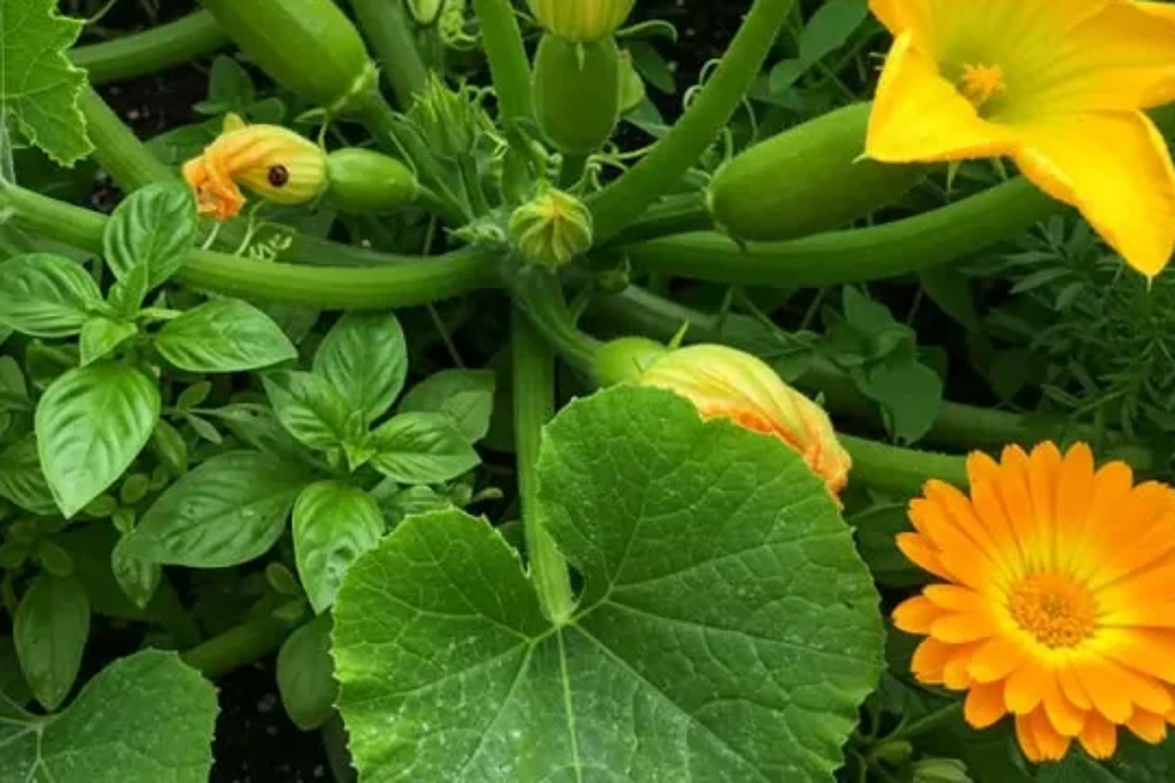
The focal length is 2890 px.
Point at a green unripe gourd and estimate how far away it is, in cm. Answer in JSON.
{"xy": [807, 182], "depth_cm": 73.7}
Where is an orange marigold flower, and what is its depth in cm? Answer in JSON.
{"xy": [1064, 600], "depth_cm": 69.9}
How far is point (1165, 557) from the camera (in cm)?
69.7
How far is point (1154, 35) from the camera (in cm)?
66.9
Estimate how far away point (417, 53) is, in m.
0.86
